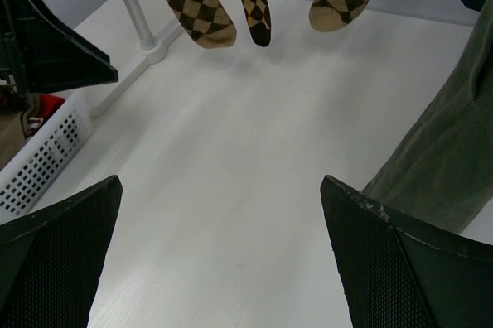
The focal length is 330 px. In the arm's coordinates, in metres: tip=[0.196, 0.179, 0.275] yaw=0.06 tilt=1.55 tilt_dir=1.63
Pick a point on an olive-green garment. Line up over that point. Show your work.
Olive-green garment: at (437, 178)
Where the gripper would land: (263, 306)
Offset right in the picture ≈ 0.132 m
Offset up in the picture ≈ 0.035 m
Picture right, in the arm's axes = (cos(yaw), sin(yaw)) = (cos(0.06), sin(0.06)) = (0.998, 0.060)
Picture up, in the arm's axes = (-sin(yaw), cos(yaw)) = (-0.060, 0.998)
Move = offset right × picture right + offset up × picture up = 0.132 × (0.998, 0.060) + 0.035 × (-0.060, 0.998) = (0.130, 0.043) m
New position = tip + move = (0.196, 0.179) + (0.130, 0.043) = (0.326, 0.222) m
Distance to move = √(0.130² + 0.043²) = 0.137 m
Lined up to begin with (within 0.02 m)? 0.137 ≥ 0.02, so no
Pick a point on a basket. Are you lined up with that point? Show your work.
Basket: at (13, 192)
Where the gripper would land: (263, 306)
Offset right in the picture ≈ -0.320 m
Offset up in the picture ≈ 0.137 m
Picture right, in the arm's axes = (cos(yaw), sin(yaw)) = (cos(0.06), sin(0.06)) = (0.998, 0.060)
Picture up, in the arm's axes = (-sin(yaw), cos(yaw)) = (-0.060, 0.998)
Move = offset right × picture right + offset up × picture up = -0.320 × (0.998, 0.060) + 0.137 × (-0.060, 0.998) = (-0.328, 0.118) m
New position = tip + move = (0.196, 0.179) + (-0.328, 0.118) = (-0.132, 0.297) m
Distance to move = √((-0.328)² + 0.118²) = 0.349 m
Lined up (within 0.02 m)? 0.349 ≥ 0.02, so no
